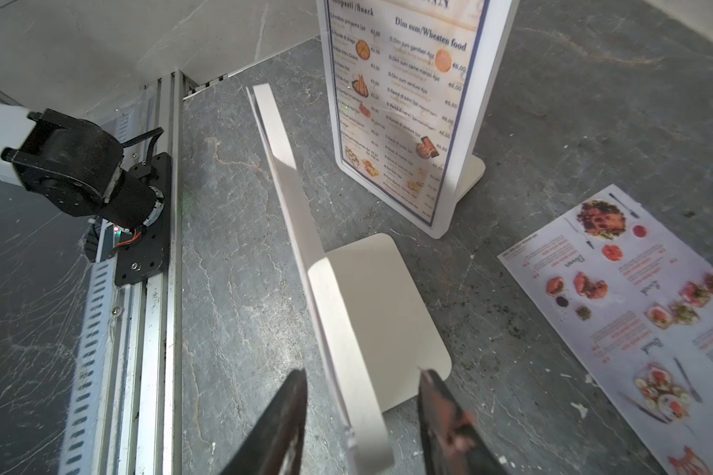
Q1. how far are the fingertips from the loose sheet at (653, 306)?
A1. about 0.288 meters

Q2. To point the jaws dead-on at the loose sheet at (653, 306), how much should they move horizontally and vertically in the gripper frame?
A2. right 0.243 meters / down 0.086 meters

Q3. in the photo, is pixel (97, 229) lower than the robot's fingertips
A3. no

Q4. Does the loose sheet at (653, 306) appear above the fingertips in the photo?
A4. yes

